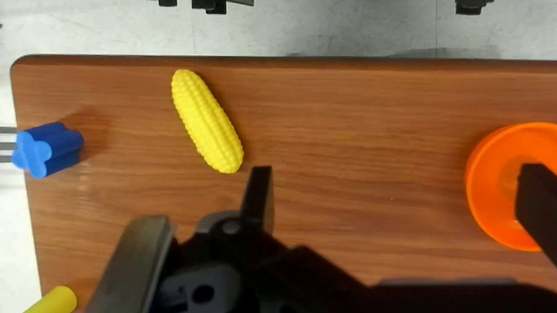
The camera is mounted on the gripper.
Query: From where this photo was taken, how far away is the yellow corn cob located at (207, 121)?
Result: 35.5 cm
Query: Distance of the point at (235, 24) from the lens?
Result: 114.9 cm
Query: Work out which of the point at (460, 160) and the point at (144, 110) is closer to the camera.
Result: the point at (460, 160)
Query: please estimate depth for the point at (156, 158)
Result: 41.0 cm
Query: quick q: the point at (169, 148) under 25 cm from the cam? True or false?
Result: false
